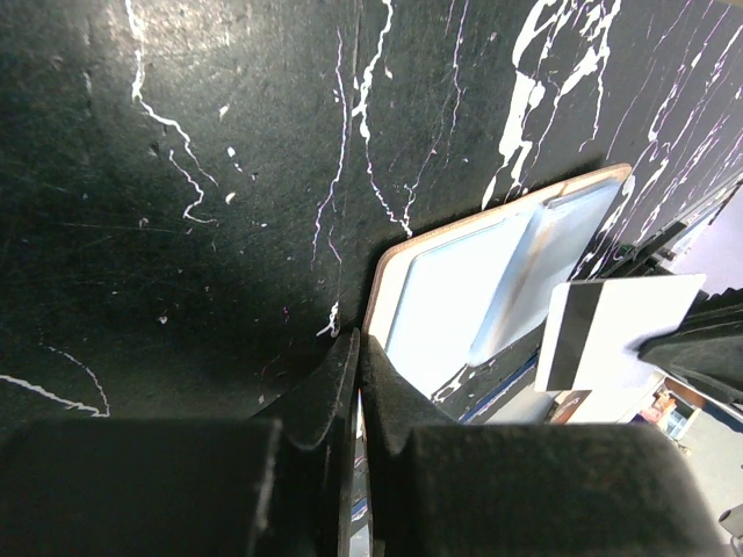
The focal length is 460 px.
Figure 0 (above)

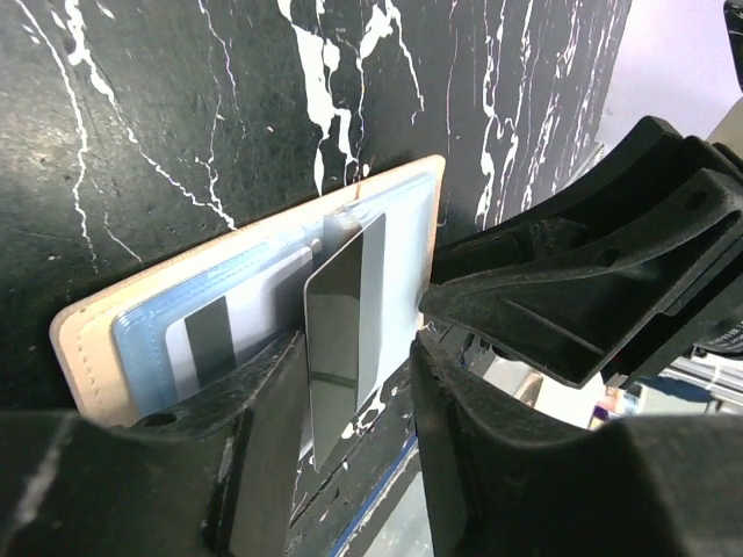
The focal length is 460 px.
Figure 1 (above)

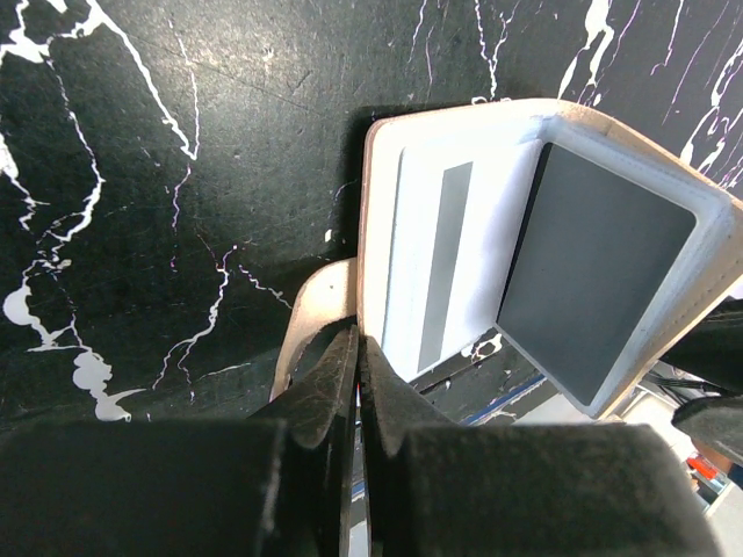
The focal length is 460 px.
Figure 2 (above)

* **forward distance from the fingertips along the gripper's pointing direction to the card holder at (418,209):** 0.023 meters
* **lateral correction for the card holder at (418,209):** right
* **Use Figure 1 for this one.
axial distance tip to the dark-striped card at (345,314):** 0.011 meters
